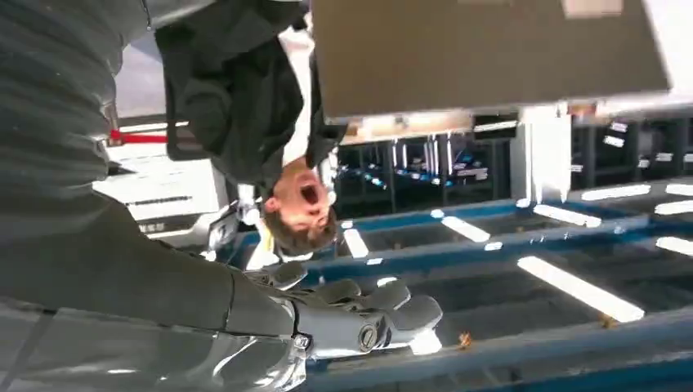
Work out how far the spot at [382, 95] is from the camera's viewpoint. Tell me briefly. It's 319 millimetres away.
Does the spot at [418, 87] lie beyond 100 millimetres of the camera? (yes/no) yes
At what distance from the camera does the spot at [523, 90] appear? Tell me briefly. 331 millimetres or so.
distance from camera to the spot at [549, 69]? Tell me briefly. I'd estimate 337 millimetres.
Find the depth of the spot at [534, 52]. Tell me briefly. It's roughly 339 millimetres from the lens.
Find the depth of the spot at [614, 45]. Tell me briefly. Depth: 347 millimetres.
